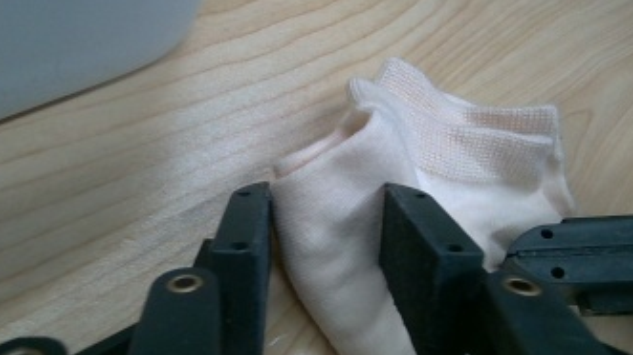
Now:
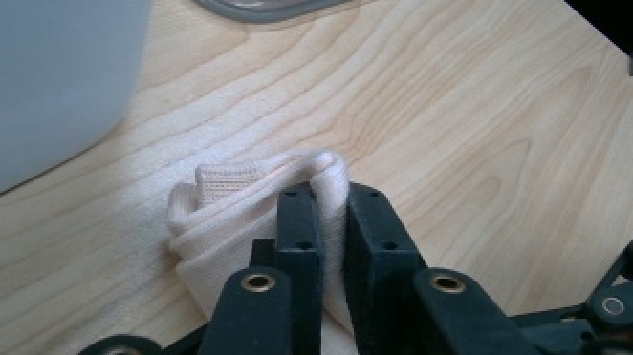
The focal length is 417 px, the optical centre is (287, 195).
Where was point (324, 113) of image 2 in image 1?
[382, 60]
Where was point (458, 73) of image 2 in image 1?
[519, 36]
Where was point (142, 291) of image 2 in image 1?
[197, 210]
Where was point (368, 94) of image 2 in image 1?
[427, 46]
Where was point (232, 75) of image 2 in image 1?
[291, 12]
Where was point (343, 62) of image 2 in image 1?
[403, 11]
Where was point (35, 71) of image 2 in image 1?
out of view
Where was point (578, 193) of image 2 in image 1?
out of view
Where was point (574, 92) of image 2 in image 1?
out of view
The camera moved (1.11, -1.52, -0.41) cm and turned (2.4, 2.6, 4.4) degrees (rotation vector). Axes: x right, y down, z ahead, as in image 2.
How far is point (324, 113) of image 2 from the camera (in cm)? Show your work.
In image 1: (382, 60)
Lens distortion: small
With the camera's turn undone = (382, 60) rotated by (-2.4, -2.6, -4.4) degrees = (352, 74)
Parallax in y = 74 - 113 = -39 px
Pixels from centre = 74 - 195 = -121 px
Depth = (focal length × move down - pixels from centre × move ahead) / parallax = (417 × (-1.52) - (-121) × (-0.41)) / (-39) = (-633.84 - 49.61) / (-39) = -683.45 / (-39) = 17.5 cm
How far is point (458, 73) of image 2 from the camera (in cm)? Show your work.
In image 1: (519, 36)
Lens distortion: small
With the camera's turn undone = (519, 36) rotated by (-2.4, -2.6, -4.4) degrees = (480, 43)
Parallax in y = 43 - 73 = -30 px
Pixels from centre = 43 - 195 = -152 px
Depth = (focal length × move down - pixels from centre × move ahead) / parallax = (417 × (-1.52) - (-152) × (-0.41)) / (-30) = (-633.84 - 62.32) / (-30) = -696.16 / (-30) = 23.2 cm
